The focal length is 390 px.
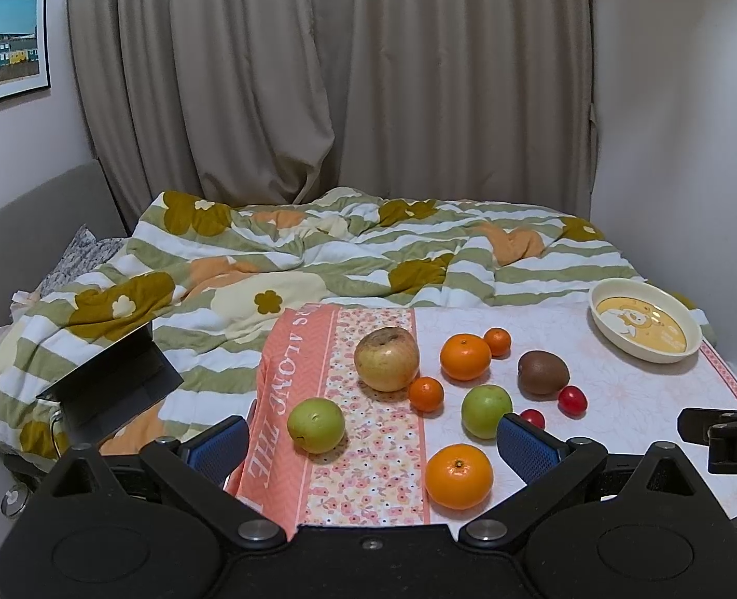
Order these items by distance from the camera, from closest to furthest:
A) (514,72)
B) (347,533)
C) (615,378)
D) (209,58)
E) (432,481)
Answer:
(347,533) → (432,481) → (615,378) → (209,58) → (514,72)

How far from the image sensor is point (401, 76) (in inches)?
53.23

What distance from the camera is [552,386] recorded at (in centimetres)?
38.5

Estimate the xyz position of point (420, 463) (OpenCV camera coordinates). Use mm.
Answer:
(49, 154, 342)

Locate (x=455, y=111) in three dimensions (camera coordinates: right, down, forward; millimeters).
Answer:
(342, -760, 1407)

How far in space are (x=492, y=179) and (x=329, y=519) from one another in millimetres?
1577

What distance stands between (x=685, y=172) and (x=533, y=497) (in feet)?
4.186

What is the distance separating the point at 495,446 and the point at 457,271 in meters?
0.612

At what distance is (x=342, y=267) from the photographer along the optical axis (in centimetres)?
103.6

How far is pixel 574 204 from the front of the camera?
1.509 meters

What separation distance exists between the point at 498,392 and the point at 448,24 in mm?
1450

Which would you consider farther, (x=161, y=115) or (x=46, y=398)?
(x=161, y=115)

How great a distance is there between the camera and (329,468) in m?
0.343

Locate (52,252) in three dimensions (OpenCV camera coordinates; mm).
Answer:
(-1103, -190, 1016)

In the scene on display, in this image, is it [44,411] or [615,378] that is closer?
[615,378]

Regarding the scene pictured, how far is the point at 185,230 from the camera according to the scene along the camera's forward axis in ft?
3.653

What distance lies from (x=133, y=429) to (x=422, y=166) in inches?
55.67

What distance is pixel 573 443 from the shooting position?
9.3cm

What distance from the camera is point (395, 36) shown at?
4.132ft

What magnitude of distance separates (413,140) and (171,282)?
42.33 inches

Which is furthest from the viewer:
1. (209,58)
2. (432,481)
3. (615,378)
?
(209,58)

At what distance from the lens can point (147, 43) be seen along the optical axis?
3.650 feet

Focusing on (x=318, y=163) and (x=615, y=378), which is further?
(x=318, y=163)
